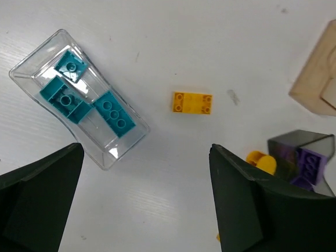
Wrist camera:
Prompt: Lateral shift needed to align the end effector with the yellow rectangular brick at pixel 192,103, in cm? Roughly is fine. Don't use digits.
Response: Right: seven centimetres

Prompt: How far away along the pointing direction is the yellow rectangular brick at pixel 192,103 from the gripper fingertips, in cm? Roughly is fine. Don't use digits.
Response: Sixteen centimetres

